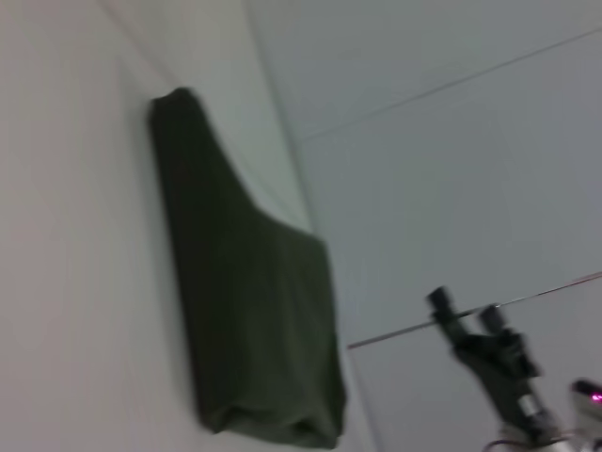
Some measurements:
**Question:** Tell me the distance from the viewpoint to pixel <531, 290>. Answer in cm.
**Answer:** 84.6 cm.

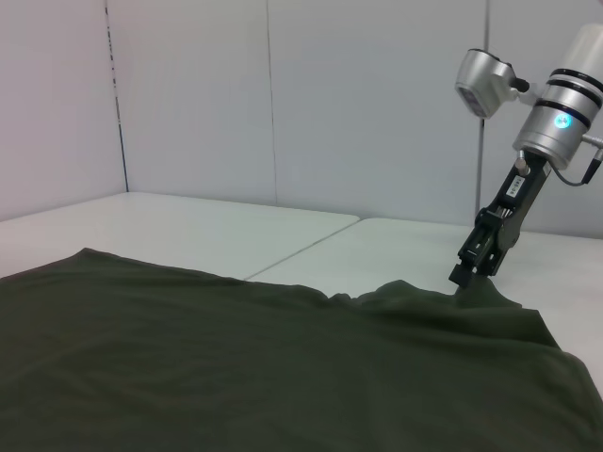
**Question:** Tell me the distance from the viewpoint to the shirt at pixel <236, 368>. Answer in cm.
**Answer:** 49.5 cm.

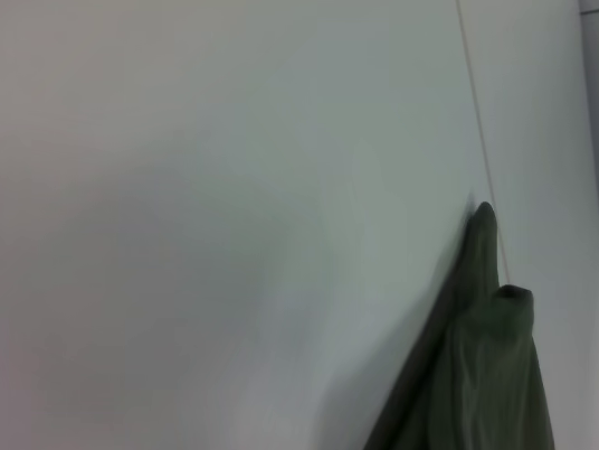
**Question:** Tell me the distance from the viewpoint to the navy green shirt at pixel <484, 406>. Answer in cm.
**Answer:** 27.6 cm.

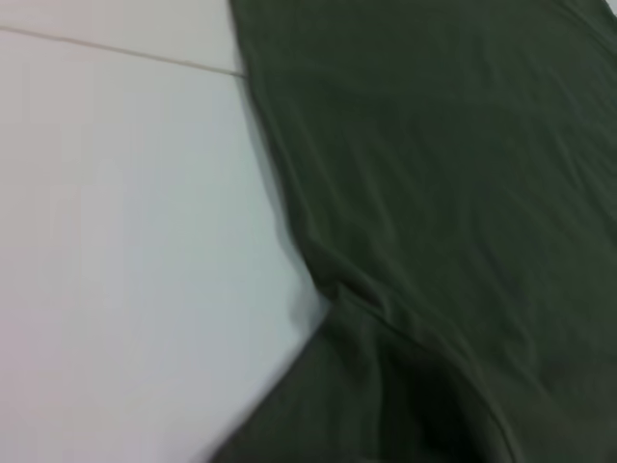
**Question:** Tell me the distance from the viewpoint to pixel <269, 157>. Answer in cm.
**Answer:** 31.6 cm.

